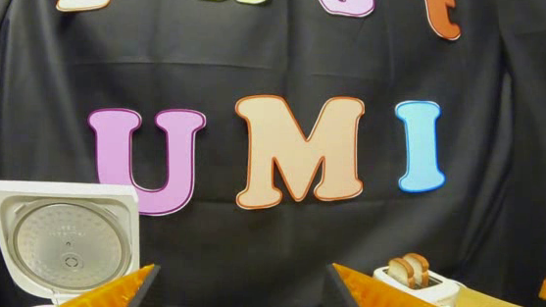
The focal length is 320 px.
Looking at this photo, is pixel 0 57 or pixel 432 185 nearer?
pixel 0 57

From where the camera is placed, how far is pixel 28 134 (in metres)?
0.642

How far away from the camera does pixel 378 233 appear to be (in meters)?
0.893

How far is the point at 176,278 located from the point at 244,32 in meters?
0.782

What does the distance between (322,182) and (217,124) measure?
330 millimetres

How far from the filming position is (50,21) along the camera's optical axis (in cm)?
65.4

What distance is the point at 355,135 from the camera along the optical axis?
869mm

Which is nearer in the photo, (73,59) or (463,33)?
(73,59)

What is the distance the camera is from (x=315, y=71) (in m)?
0.847

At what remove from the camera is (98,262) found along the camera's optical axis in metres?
0.424

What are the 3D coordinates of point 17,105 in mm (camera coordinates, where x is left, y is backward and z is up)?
(684, -626, 132)

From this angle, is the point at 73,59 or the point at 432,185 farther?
the point at 432,185

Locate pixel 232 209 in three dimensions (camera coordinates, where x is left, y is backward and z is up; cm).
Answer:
(10.2, -78.9, -16.4)

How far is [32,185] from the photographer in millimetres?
348

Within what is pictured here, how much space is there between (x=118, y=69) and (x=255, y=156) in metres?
0.444

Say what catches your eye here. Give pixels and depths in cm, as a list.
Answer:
- toaster [420, 281]: 64.6 cm

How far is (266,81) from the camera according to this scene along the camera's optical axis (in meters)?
0.807

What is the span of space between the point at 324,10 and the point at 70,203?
0.890 meters
